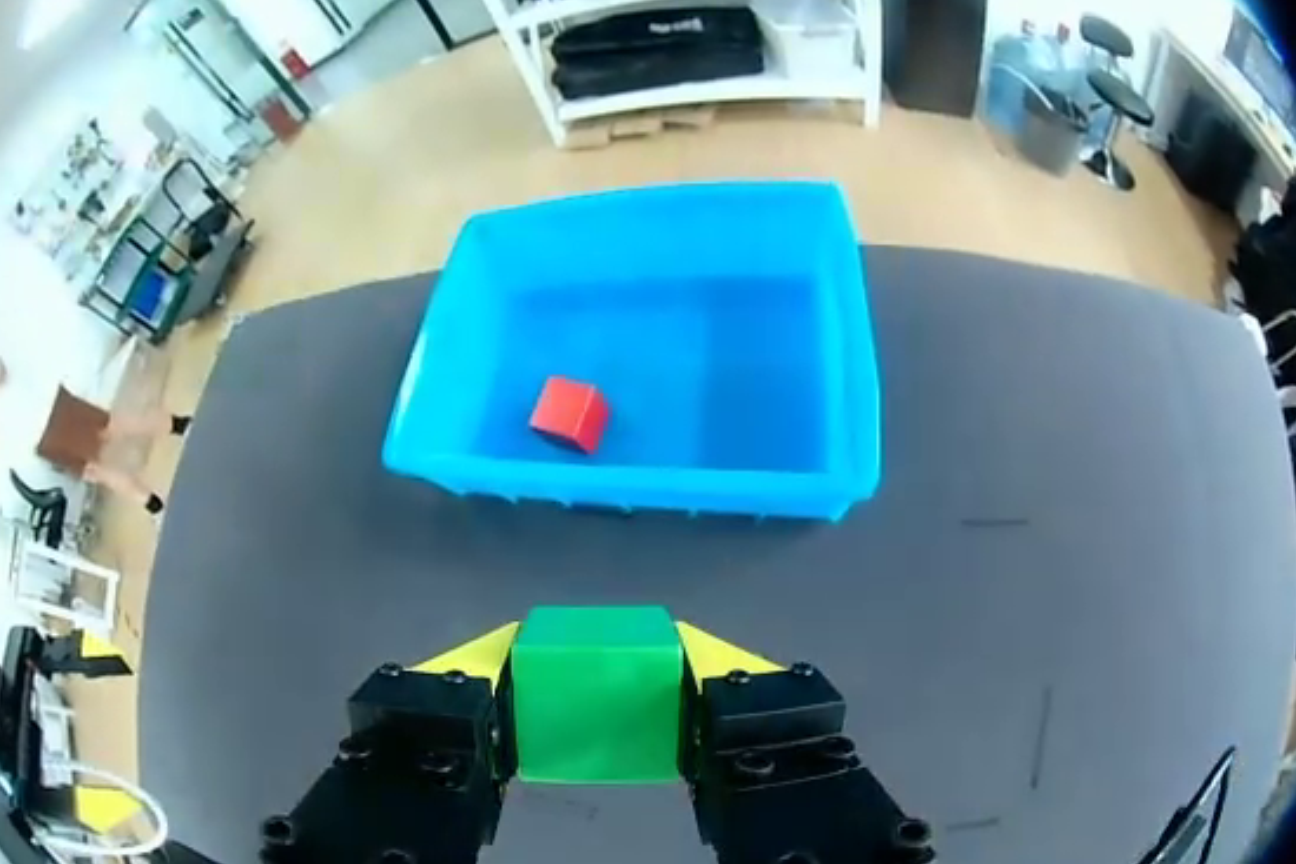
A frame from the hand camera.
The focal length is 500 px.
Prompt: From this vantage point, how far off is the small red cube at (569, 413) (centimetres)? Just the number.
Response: 26

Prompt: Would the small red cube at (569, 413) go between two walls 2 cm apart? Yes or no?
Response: no

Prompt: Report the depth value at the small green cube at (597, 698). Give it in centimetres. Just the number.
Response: 9

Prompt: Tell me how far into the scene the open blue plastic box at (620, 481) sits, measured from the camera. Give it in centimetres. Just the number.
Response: 20

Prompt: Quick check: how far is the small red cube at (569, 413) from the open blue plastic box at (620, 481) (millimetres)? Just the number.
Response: 74

